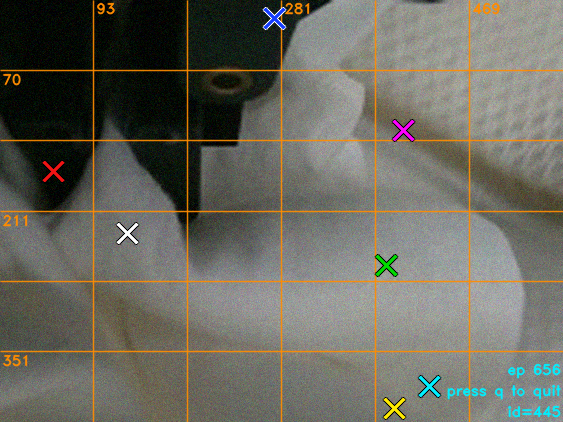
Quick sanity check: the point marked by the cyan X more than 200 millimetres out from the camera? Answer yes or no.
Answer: No
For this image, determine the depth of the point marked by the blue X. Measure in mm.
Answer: 63
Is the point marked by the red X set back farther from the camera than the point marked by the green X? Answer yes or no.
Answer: No
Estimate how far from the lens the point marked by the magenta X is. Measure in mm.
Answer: 126
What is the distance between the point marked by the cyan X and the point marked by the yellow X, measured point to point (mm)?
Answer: 10
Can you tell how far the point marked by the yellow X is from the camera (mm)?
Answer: 151
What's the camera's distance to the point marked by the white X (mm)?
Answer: 93
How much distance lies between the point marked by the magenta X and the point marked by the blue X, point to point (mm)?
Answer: 68
